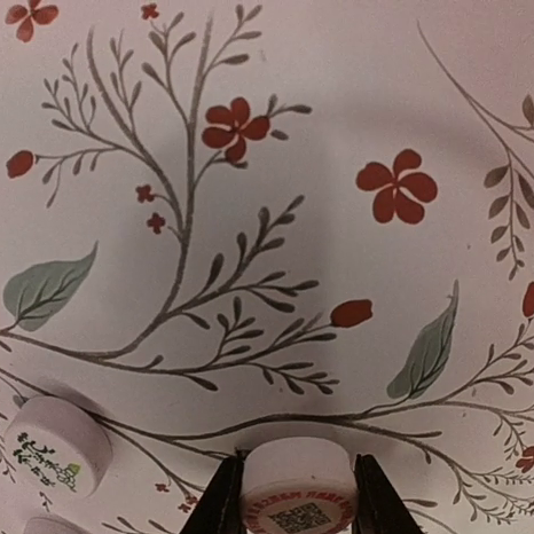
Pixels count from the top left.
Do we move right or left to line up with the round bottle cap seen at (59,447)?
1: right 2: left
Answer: 2: left
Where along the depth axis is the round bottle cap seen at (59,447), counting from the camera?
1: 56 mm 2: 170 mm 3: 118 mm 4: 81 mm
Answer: 4: 81 mm
